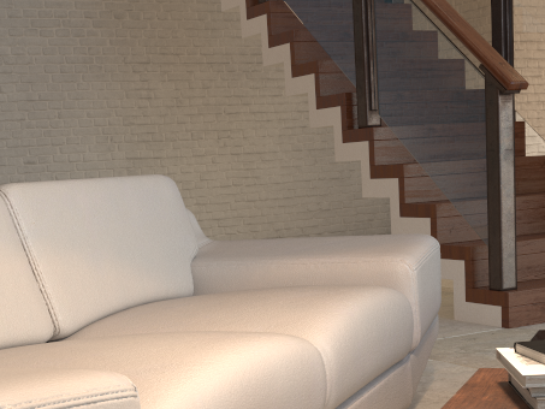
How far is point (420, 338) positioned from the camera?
3023 millimetres

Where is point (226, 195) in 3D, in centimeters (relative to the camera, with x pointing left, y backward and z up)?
(43, -1001, 7)

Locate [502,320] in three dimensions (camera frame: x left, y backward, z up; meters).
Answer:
(-1.01, -4.58, -0.51)

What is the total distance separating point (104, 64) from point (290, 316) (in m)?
7.36

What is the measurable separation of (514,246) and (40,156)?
18.0 ft

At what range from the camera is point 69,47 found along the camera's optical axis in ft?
30.5

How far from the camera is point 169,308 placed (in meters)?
2.66

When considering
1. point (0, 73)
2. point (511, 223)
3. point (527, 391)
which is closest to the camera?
point (527, 391)

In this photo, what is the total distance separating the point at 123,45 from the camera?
9.54 meters

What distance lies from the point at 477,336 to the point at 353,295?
196 cm

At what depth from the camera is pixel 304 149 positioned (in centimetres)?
1040

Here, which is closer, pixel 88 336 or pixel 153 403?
pixel 153 403

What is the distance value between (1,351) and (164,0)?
25.7ft

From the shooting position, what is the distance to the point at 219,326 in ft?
7.86

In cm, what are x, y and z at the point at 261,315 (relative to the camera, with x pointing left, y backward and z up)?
(3, -242, -26)

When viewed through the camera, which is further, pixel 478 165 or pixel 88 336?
pixel 478 165

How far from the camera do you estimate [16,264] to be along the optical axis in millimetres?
2447

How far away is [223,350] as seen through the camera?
189cm

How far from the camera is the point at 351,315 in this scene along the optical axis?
246 centimetres

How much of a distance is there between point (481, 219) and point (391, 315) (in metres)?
2.14

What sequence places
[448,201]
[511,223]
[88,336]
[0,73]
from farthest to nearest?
[0,73], [448,201], [511,223], [88,336]

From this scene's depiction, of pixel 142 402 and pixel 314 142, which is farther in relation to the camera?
pixel 314 142

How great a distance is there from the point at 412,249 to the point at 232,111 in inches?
277
